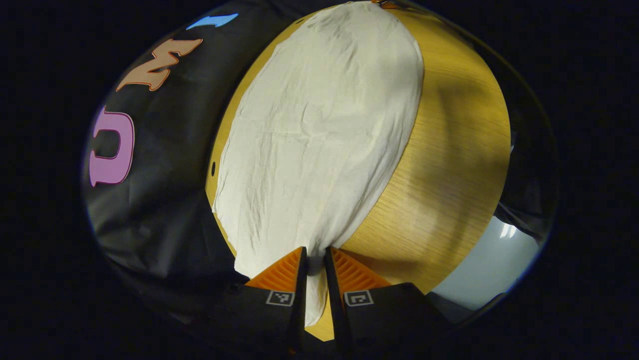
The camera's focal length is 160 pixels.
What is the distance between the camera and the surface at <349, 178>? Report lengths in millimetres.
That's 127 mm.

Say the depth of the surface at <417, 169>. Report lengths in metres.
Somewhere near 0.101 m.

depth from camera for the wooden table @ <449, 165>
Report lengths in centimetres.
8.4 cm from the camera.

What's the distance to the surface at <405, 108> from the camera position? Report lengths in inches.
It's roughly 3.9 in from the lens.

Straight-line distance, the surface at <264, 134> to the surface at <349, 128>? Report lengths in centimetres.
The distance is about 14.8 cm.

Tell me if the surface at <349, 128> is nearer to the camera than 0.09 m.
No.

